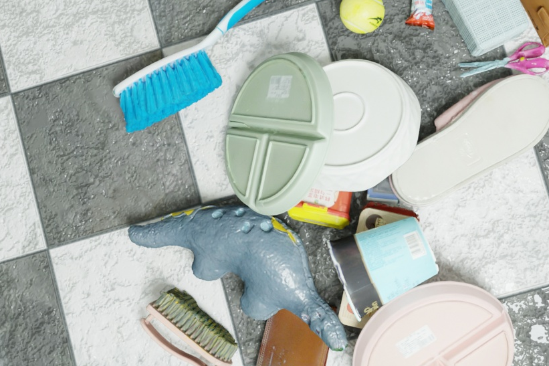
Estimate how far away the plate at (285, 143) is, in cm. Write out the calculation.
Edges: (300, 53), (260, 214)
Actual size: about 22.7 cm
Size in the image = sqrt((300 - 260)^2 + (214 - 53)^2) = 166 px
Focal length: about 610 px
Distance = focal length * actual size / size in the image = 610 * 22.7 / 166 = 83.4 cm
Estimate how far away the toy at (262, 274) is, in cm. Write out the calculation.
Edges: (146, 224), (343, 350)
Actual size: about 33.0 cm
Size in the image = sqrt((343 - 146)^2 + (350 - 224)^2) = 234 px
Distance = focal length * actual size / size in the image = 610 * 33.0 / 234 = 86.0 cm
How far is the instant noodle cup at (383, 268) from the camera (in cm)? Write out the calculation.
Edges: (341, 282), (432, 251)
Actual size: about 12.4 cm
Size in the image = sqrt((432 - 341)^2 + (282 - 251)^2) = 96 px
Distance = focal length * actual size / size in the image = 610 * 12.4 / 96 = 78.8 cm
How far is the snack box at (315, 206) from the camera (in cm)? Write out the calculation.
Edges: (288, 211), (350, 217)
Actual size: about 8.9 cm
Size in the image = sqrt((350 - 288)^2 + (217 - 211)^2) = 62 px
Distance = focal length * actual size / size in the image = 610 * 8.9 / 62 = 87.6 cm
